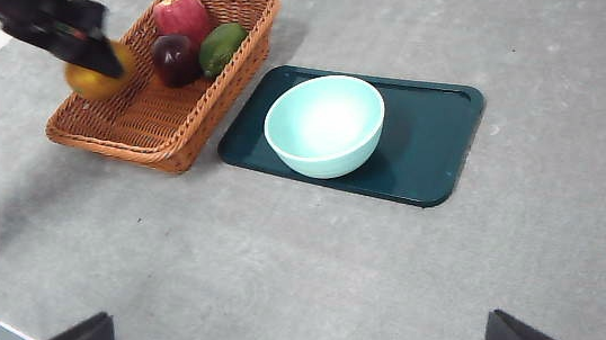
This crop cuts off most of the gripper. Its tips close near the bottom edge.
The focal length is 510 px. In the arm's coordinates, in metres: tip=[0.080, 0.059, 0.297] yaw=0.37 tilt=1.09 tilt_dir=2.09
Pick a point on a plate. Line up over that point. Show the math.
Plate: at (437, 140)
Going straight down, the gripper lands: below the picture
Offset right in the picture: about 0.070 m
Offset up in the picture: about 0.331 m
Picture right, in the arm's axes = (cos(yaw), sin(yaw)) = (cos(0.37), sin(0.37)) = (0.932, 0.362)
Picture up, in the arm's axes = (-sin(yaw), cos(yaw)) = (-0.362, 0.932)
Move = offset right * picture right + offset up * picture up = 0.070 * (0.932, 0.362) + 0.331 * (-0.362, 0.932) = (-0.055, 0.334) m
Target = tip + move = (0.080, 0.059) + (-0.055, 0.334) = (0.025, 0.393) m
Distance to move = sqrt((-0.055)^2 + 0.334^2) = 0.338 m
Lined up already (within 0.02 m)? 0.338 >= 0.02, so no
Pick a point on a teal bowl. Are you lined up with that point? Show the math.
Teal bowl: at (324, 124)
Going straight down, the gripper lands: below the picture
Offset right in the picture: about -0.043 m
Offset up in the picture: about 0.366 m
Picture right, in the arm's axes = (cos(yaw), sin(yaw)) = (cos(0.37), sin(0.37)) = (0.932, 0.362)
Picture up, in the arm's axes = (-sin(yaw), cos(yaw)) = (-0.362, 0.932)
Move = offset right * picture right + offset up * picture up = -0.043 * (0.932, 0.362) + 0.366 * (-0.362, 0.932) = (-0.173, 0.326) m
Target = tip + move = (0.080, 0.059) + (-0.173, 0.326) = (-0.093, 0.385) m
Distance to move = sqrt((-0.173)^2 + 0.326^2) = 0.369 m
Lined up (within 0.02 m)? 0.369 >= 0.02, so no
